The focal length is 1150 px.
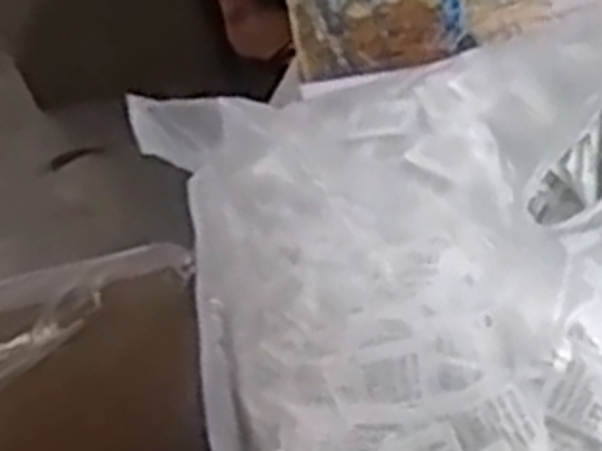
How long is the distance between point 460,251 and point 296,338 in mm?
96

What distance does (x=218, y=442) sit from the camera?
0.623 m

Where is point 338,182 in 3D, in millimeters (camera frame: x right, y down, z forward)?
(21, -24, 657)

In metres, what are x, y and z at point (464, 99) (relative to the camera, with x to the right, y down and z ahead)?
(0.099, -0.078, 0.703)

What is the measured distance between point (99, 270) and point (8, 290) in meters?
0.071

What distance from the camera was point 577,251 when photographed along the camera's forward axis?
1.869 ft

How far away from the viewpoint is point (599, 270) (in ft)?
1.841

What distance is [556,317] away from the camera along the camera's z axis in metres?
0.551

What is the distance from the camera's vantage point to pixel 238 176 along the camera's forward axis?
69.9 cm

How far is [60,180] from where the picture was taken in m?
2.175

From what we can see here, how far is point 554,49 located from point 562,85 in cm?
4.6

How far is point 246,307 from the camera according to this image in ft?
2.113

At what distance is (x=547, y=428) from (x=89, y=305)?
54.2 cm

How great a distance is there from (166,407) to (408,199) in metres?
0.451

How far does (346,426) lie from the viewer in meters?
0.568

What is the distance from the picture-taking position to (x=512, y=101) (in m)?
0.691

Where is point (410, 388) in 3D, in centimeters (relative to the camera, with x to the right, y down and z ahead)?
(5.2, 8.0, 56.2)
